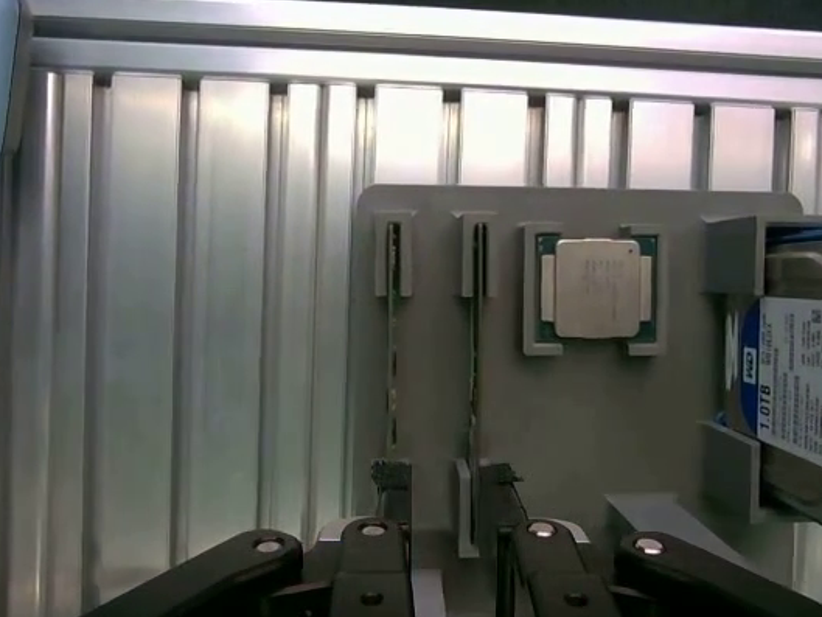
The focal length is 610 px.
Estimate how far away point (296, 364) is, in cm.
28.4
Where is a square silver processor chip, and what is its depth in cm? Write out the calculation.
Position in the image: (599, 302)
Opposite edges: (597, 240), (597, 338)
Span in pixels = 338 - 240 = 98 px
Physical span ≈ 4.3 cm
Depth = focal length * physical span / span in pixels = 610 * 4.3 / 98 = 26.8 cm
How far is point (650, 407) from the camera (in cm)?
28.2
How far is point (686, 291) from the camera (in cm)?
28.2
